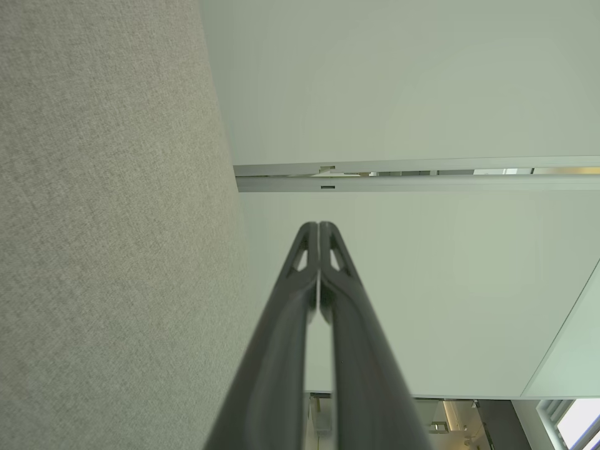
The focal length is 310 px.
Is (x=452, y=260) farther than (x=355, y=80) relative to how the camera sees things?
Yes

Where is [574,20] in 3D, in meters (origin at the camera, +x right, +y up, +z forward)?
(0.504, 0.374, 0.497)

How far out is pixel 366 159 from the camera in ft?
2.307

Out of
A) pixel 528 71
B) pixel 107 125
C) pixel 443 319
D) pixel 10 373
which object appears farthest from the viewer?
pixel 443 319

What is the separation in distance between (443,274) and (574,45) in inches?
23.25

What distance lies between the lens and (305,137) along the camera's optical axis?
0.692m

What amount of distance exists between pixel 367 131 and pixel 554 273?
25.71 inches

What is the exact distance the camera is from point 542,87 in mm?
565

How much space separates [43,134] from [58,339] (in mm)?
110

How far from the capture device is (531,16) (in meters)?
0.504

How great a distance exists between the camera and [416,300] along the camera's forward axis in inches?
35.78

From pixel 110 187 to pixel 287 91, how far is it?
1.708ft

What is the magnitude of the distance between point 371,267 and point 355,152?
346 mm

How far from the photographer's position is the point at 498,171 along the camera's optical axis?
2.234ft

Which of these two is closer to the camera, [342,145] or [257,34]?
[257,34]

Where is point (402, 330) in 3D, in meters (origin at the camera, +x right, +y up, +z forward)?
(0.335, -0.343, 0.980)

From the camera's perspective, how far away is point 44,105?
0.506 feet

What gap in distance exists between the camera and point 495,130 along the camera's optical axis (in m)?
0.624

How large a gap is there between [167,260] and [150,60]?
16.6 centimetres

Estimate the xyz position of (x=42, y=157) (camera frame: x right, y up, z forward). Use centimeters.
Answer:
(-13.2, 3.4, 15.4)

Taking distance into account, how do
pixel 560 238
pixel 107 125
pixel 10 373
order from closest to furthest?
pixel 10 373
pixel 107 125
pixel 560 238

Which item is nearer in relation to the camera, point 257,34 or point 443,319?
point 257,34

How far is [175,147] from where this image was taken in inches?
10.94
